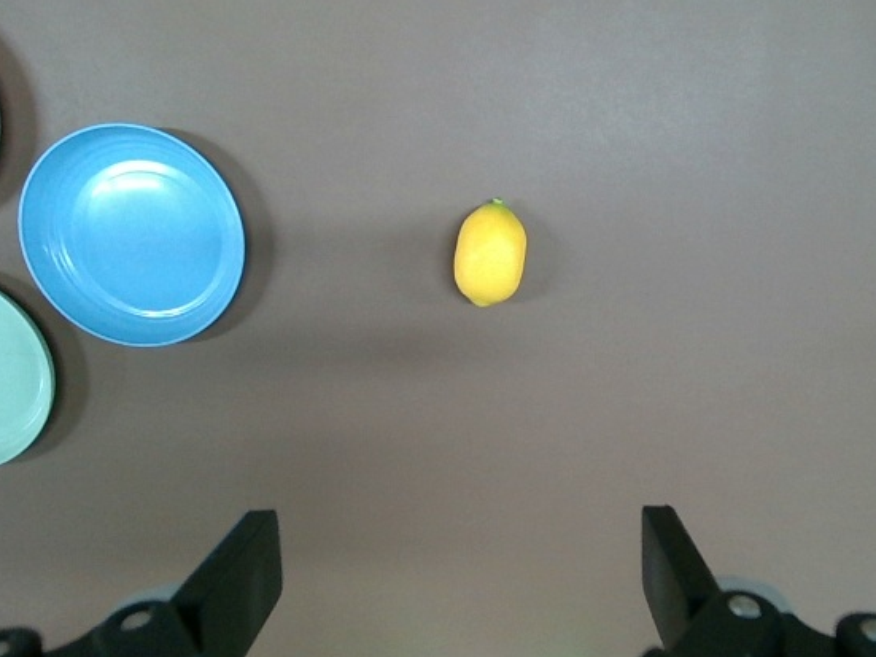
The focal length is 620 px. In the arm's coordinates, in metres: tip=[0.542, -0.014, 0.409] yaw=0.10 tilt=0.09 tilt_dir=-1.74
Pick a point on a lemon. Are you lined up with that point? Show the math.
Lemon: at (490, 253)
Spot straight below the gripper: (495, 278)
Gap right in the picture ≈ -0.005 m
Gap up in the picture ≈ 0.022 m
Picture right, in the arm's axes = (cos(yaw), sin(yaw)) = (cos(0.10), sin(0.10)) = (0.995, 0.100)
Picture up, in the arm's axes = (-sin(yaw), cos(yaw)) = (-0.100, 0.995)
Move = gap right × picture right + gap up × picture up = -0.005 × (0.995, 0.100) + 0.022 × (-0.100, 0.995) = (-0.007, 0.021) m
Goal = tip + move = (0.542, -0.014) + (-0.007, 0.021) = (0.535, 0.007) m
Distance to move = √((-0.007)² + 0.021²) = 0.022 m
Lined up (within 0.02 m)? 0.022 ≥ 0.02, so no
